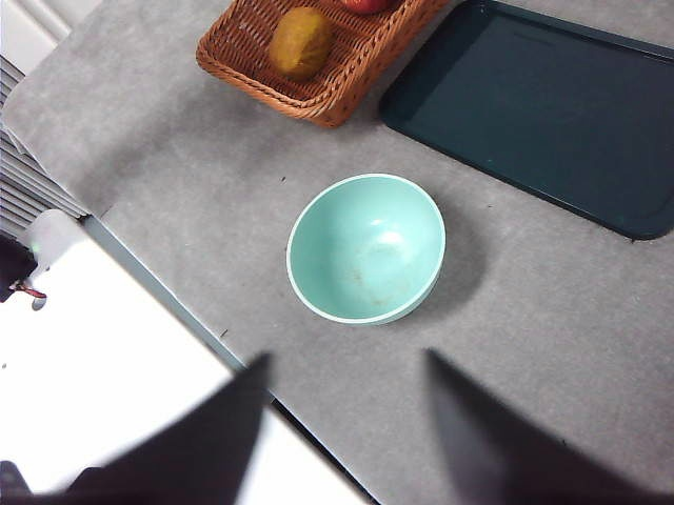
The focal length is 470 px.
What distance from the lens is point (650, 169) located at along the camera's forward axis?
0.352m

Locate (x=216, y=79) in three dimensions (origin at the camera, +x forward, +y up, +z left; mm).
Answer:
(554, 200, 150)

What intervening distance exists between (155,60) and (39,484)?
19.13 inches

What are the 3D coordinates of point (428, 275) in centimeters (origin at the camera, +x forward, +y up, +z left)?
(35.6, -1.8, -6.2)

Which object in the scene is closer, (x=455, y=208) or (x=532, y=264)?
(x=532, y=264)

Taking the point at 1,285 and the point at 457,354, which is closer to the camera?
the point at 457,354

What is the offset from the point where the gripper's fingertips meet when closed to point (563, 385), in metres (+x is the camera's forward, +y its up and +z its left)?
(0.194, -0.060, -0.144)

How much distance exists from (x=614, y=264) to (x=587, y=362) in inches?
2.91

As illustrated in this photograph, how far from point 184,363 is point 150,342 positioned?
45 millimetres

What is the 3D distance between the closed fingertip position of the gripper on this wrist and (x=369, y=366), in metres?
0.248

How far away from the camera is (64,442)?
41.7 centimetres

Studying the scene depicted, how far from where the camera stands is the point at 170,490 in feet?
0.223

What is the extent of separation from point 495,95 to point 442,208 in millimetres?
117

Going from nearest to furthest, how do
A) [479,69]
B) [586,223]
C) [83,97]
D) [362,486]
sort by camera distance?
[362,486]
[586,223]
[479,69]
[83,97]

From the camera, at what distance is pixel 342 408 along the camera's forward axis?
1.170 feet

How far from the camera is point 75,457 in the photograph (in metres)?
0.408

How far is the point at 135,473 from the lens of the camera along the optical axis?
0.071 metres

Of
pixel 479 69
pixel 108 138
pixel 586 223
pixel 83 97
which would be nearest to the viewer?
pixel 586 223

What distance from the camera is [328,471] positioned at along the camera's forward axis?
342mm

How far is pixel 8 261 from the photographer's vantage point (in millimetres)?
492

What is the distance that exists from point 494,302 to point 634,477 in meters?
0.135

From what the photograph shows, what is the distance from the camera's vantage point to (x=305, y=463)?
13.72 inches

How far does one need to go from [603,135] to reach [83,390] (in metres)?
0.495

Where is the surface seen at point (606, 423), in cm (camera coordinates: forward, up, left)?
(30.1, -10.9, -16.4)

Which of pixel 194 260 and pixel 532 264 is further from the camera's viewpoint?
pixel 194 260

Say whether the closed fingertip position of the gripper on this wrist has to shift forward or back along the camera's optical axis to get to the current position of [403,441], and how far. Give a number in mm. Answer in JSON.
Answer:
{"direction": "forward", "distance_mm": 211}

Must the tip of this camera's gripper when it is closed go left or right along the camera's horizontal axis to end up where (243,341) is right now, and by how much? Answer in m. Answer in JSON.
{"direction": "left", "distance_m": 0.088}
